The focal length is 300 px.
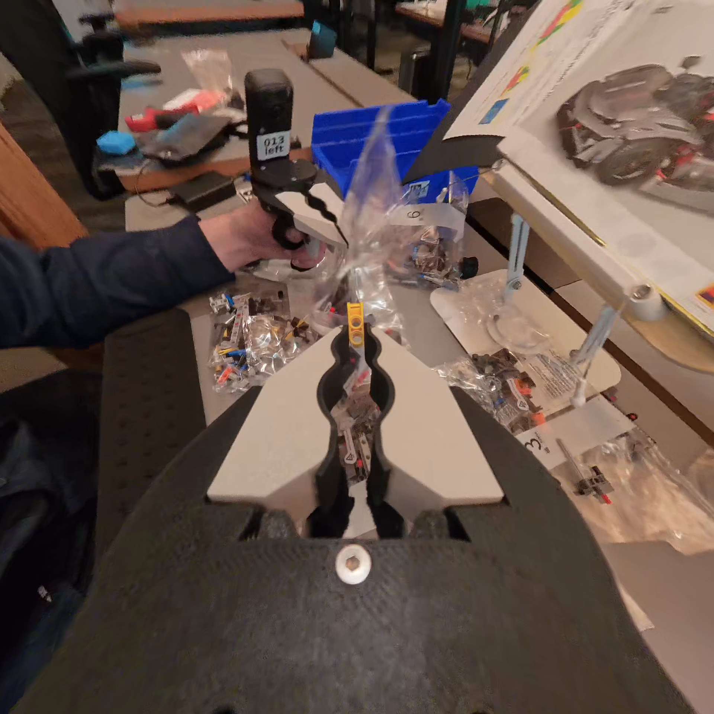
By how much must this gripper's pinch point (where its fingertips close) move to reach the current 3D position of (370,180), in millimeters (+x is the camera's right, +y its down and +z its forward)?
(10, -114, 65)

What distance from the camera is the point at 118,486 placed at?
278 mm

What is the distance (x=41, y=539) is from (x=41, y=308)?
25.0 centimetres

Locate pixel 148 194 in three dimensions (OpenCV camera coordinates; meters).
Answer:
(-0.418, -0.325, 0.599)

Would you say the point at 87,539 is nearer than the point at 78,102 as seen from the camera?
Yes

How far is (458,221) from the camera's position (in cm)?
45.5

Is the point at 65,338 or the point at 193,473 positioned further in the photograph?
the point at 65,338

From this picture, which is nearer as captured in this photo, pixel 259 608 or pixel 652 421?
pixel 259 608

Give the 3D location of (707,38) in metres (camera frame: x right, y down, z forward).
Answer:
(0.247, -0.225, 0.211)

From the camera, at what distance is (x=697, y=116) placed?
209 millimetres

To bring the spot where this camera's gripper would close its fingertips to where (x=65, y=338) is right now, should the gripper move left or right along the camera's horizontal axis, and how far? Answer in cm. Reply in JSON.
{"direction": "left", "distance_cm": 36.9}

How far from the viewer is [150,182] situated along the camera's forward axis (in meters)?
0.59

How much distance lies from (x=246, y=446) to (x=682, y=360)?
0.28 metres

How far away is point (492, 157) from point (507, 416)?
0.29m

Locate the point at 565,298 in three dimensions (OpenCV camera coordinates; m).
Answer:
(0.315, -0.089, 0.453)

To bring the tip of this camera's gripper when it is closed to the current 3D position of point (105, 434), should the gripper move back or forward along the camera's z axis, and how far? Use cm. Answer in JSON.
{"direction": "forward", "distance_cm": 15.4}

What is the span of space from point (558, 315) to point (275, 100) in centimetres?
43.5

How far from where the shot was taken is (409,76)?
274.3 cm

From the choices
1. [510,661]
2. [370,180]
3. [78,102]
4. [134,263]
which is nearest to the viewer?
[510,661]

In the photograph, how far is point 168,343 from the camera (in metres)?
0.37

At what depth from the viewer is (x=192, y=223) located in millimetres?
389

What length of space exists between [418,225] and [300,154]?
38.3 centimetres

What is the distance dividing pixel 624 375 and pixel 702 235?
0.23 metres

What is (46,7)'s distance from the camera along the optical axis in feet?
3.76

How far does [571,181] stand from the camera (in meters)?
0.26

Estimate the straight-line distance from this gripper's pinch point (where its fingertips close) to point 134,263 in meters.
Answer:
0.36

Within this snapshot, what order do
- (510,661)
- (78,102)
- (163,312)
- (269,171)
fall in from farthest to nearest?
1. (78,102)
2. (163,312)
3. (269,171)
4. (510,661)
